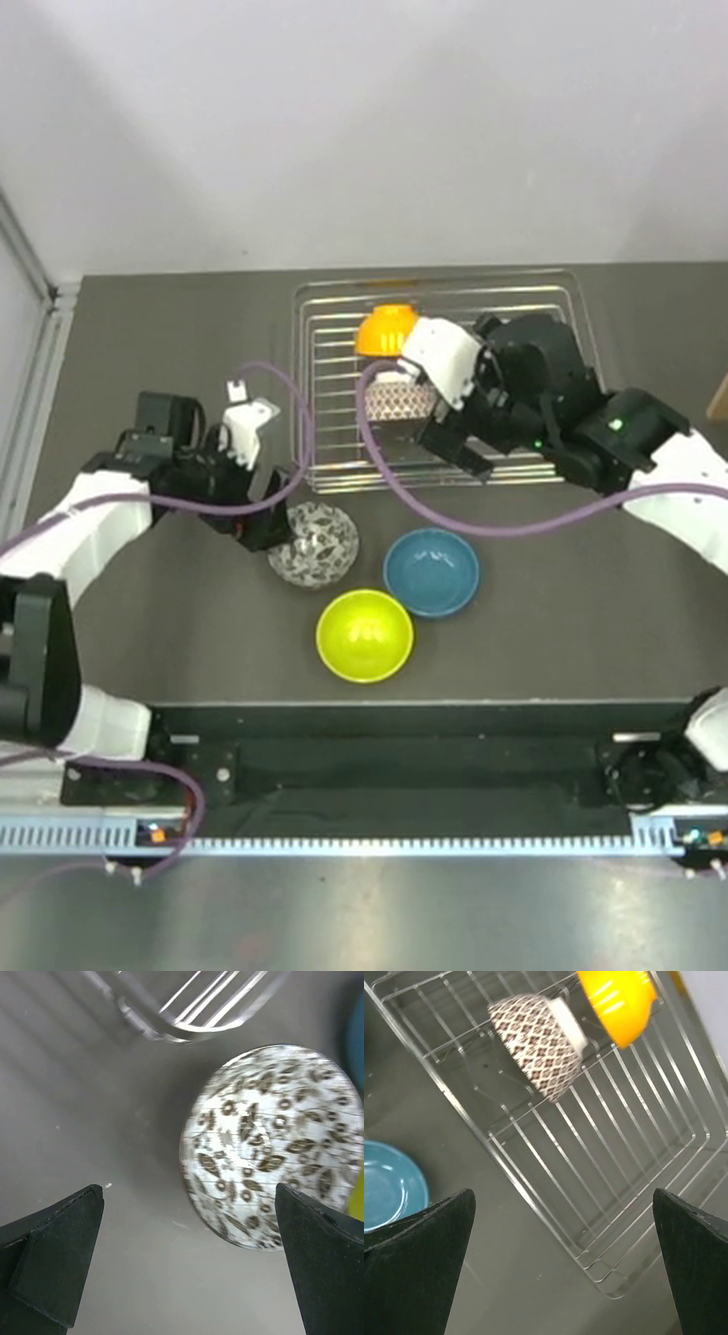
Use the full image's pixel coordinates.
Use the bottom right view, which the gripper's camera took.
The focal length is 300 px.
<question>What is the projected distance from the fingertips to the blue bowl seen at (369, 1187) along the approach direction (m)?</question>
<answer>around 0.088 m</answer>
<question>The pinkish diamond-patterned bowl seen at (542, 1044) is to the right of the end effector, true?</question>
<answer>no</answer>
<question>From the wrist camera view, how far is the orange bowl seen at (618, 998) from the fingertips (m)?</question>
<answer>around 0.249 m</answer>
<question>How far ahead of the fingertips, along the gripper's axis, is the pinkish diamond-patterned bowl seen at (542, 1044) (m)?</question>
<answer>around 0.162 m</answer>
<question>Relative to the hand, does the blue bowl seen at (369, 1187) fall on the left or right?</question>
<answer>left</answer>
